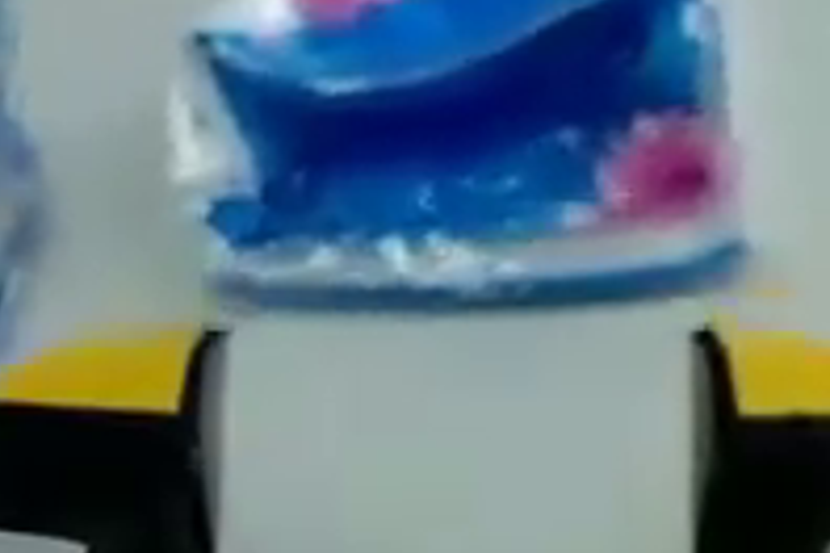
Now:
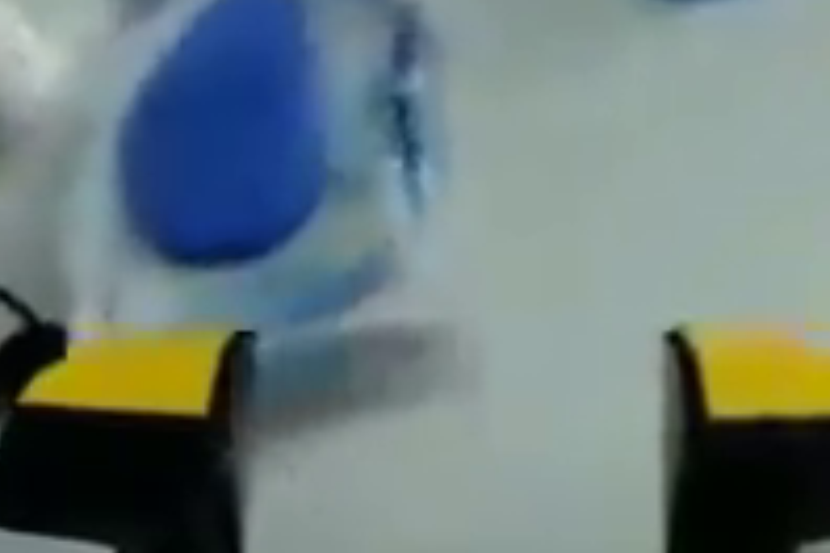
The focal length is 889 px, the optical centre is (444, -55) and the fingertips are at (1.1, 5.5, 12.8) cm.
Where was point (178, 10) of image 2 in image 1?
out of view
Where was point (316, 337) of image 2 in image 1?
out of view
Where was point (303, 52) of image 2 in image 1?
out of view
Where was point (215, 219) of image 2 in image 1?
out of view
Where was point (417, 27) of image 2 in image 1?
[32, 227]
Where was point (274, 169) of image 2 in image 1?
out of view
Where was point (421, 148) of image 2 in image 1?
out of view
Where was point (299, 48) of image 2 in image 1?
out of view
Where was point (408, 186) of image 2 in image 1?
out of view
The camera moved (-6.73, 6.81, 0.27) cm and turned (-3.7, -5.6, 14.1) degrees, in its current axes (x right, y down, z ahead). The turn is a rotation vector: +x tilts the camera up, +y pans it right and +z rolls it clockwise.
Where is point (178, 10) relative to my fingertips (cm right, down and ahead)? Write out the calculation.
In image 1: out of view, so can't triangulate
Estimated depth ≈ 32.2 cm
Right of the camera ≈ -10.0 cm
Down from the camera ≈ 2.5 cm
From the fingertips = (right, down, depth) − fingertips = (-10.0, 2.5, 32.2) − (1.1, 5.5, 12.8) = (-11.1, -3.0, 19.4) cm
Between the fingers? no
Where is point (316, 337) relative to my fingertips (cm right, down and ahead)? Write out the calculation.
In image 1: out of view, so can't triangulate
Estimated depth ≈ 17.3 cm
Right of the camera ≈ -2.7 cm
Down from the camera ≈ 8.3 cm
From the fingertips = (right, down, depth) − fingertips = (-2.7, 8.3, 17.3) − (1.1, 5.5, 12.8) = (-3.8, 2.8, 4.5) cm
Between the fingers? no
